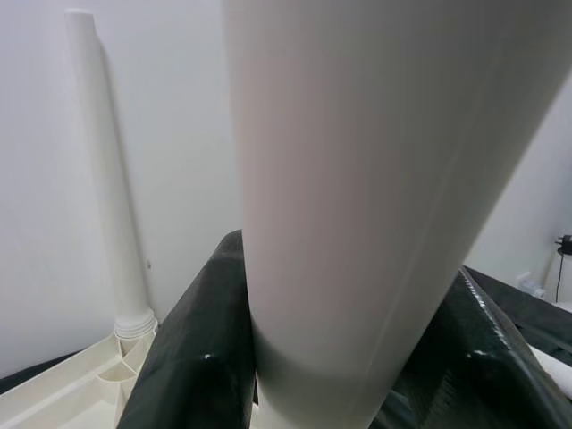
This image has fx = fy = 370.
Operator: How far off is the surface at x=21, y=266 from whoever took this picture?
Robot: 389 mm
Operator: closer one? the surface at x=524, y=325 / the surface at x=239, y=292
Robot: The surface at x=239, y=292
Operator: Which sits in front relative to the camera, the surface at x=424, y=323 or the surface at x=85, y=20?
Robot: The surface at x=424, y=323
Operator: Estimate, in the real 3D scene, the distance from the surface at x=424, y=323 to the surface at x=239, y=292.
Robot: 32 mm
Operator: how far is the surface at x=21, y=266 from the surface at x=85, y=20 in real life
Robot: 264 mm
Operator: How far does the surface at x=5, y=409 lie from the point of view of this shot?
Robot: 348 mm
